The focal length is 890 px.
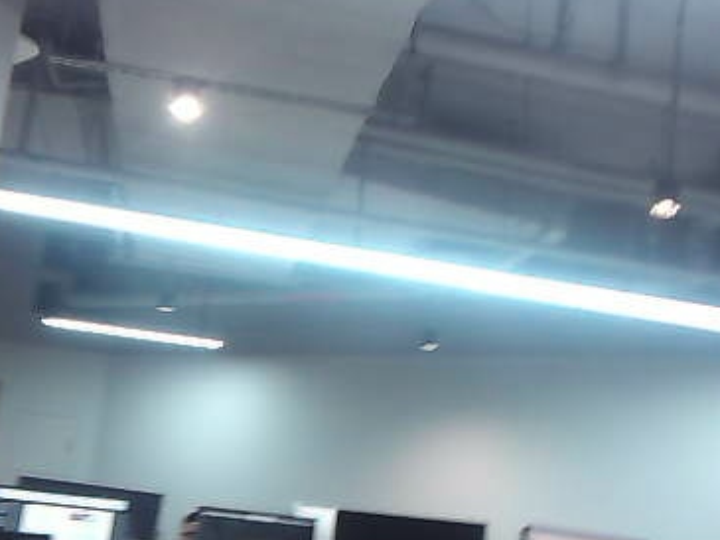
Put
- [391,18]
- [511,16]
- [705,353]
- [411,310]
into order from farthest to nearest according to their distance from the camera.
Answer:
[411,310] > [705,353] > [511,16] > [391,18]

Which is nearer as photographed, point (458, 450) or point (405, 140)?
point (405, 140)

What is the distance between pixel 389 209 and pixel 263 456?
226.7cm

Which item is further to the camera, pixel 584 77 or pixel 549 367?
pixel 549 367

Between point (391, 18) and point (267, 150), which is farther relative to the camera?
point (267, 150)

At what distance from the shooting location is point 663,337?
5.824 metres

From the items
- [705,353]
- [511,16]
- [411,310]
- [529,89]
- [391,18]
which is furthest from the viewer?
[411,310]

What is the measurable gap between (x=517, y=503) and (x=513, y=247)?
171.5 centimetres

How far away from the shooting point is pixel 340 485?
6060 mm

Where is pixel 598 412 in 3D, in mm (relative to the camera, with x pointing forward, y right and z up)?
(5732, 1528, -917)

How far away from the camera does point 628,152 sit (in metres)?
4.356

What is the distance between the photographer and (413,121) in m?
4.170

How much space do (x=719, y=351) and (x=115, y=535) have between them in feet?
12.647

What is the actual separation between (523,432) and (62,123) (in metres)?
3.412

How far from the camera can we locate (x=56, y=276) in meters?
6.646

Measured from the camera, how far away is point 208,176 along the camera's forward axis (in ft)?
14.446

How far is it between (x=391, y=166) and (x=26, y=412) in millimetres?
3336

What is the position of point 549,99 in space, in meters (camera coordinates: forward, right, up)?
(3.990, 0.822, 0.738)

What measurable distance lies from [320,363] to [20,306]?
2.202 meters

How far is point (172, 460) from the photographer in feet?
20.843

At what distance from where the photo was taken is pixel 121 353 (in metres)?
6.825

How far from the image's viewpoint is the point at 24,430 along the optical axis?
6150mm

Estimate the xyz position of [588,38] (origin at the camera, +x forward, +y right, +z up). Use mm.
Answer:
(3437, 849, 857)
